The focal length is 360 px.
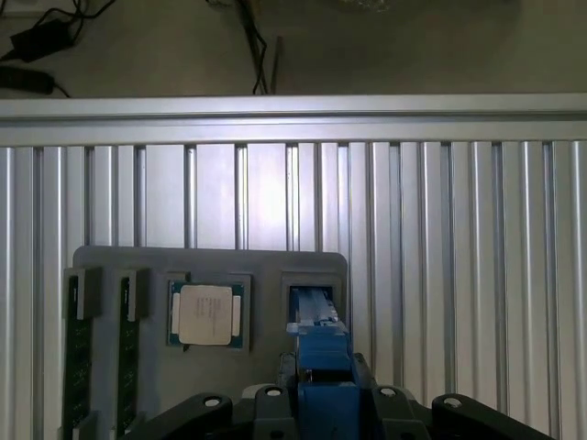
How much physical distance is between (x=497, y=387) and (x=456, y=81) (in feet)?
3.587

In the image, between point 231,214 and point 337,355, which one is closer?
point 337,355

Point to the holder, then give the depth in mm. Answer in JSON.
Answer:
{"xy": [267, 267], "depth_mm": 269}

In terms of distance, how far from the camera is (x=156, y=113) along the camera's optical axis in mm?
278

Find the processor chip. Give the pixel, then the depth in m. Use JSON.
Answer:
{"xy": [206, 314], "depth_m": 0.255}

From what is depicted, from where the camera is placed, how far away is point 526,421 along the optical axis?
274 millimetres

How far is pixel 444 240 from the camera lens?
0.280 m

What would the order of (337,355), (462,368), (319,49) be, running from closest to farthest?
(337,355) < (462,368) < (319,49)

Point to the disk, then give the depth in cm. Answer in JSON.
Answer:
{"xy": [321, 354], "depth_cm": 11.0}

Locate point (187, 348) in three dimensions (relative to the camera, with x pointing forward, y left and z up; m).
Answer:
(0.267, 0.078, -0.093)

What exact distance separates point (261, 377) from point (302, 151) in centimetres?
17.3

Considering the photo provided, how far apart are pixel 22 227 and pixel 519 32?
1419mm

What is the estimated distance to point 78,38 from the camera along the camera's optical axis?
44.39 inches

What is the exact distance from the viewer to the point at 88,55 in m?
1.126

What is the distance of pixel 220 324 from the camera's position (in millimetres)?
255

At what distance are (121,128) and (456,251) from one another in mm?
277

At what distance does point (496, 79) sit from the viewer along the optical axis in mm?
1133

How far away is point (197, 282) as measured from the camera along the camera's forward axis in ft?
0.855

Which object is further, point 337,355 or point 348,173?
point 348,173

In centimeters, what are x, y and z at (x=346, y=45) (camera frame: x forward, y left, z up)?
(113.5, -16.9, 56.6)
